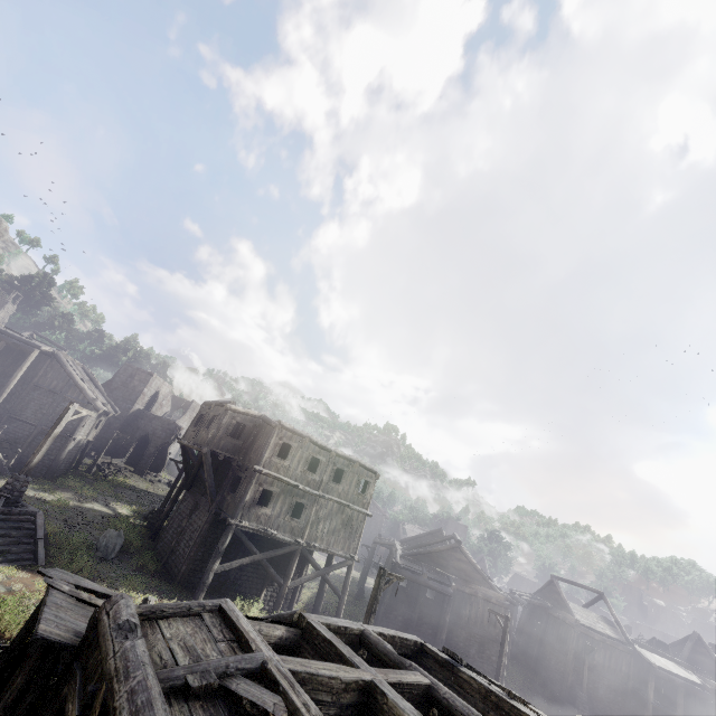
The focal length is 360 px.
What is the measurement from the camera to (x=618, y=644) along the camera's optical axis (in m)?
31.8

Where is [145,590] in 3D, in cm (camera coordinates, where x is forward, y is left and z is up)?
(1656, 981, -1074)

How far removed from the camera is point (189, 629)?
6.88 metres

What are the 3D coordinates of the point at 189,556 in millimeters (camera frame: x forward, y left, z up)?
(19188, 9024, -10643)

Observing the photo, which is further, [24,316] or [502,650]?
[24,316]

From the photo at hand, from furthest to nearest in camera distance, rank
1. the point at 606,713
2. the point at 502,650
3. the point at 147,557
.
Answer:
the point at 606,713 → the point at 502,650 → the point at 147,557

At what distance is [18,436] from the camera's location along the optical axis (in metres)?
28.7

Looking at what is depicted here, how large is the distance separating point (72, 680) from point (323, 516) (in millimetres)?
17433

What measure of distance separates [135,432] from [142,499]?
42.1ft

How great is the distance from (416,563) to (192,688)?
95.0 feet

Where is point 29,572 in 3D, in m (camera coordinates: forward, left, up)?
(14.08, 12.91, -8.42)

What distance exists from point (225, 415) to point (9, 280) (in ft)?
263

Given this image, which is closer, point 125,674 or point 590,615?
point 125,674

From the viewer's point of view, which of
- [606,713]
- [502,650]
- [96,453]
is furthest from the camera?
[96,453]

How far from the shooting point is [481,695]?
9398 mm

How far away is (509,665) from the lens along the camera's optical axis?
32.0 metres

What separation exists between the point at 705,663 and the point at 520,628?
55.5ft

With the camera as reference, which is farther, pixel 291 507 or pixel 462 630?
pixel 462 630

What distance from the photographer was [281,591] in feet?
65.9

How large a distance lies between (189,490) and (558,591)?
3690 centimetres

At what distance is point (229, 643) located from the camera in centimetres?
667

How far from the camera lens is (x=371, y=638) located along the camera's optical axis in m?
9.70

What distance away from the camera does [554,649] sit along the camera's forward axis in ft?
110
